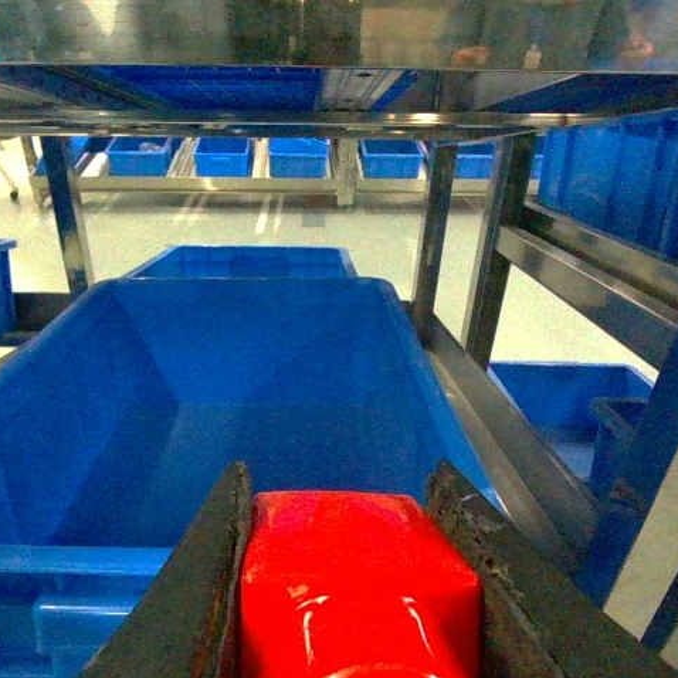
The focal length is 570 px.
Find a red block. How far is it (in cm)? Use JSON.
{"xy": [358, 590], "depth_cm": 7.0}
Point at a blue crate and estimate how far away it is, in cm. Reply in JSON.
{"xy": [182, 412], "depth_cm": 69.1}
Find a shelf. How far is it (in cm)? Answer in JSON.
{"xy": [488, 273], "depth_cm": 99.2}
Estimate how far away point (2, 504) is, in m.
0.399
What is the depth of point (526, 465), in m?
0.619
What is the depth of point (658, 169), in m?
0.694
